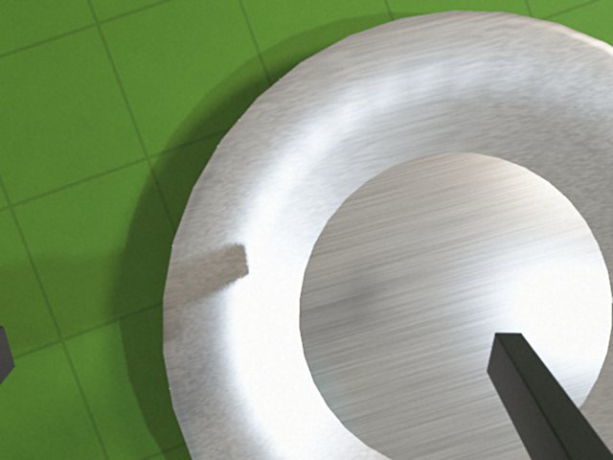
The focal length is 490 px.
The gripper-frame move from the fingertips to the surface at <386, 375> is four centimetres to the right, six centimetres down and six centimetres forward.
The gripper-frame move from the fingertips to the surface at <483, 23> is seven centimetres to the right, six centimetres up and ten centimetres forward.
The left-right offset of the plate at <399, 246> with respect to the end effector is five centimetres to the right.
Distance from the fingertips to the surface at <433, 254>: ten centimetres.
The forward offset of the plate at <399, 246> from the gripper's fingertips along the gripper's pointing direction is eight centimetres.
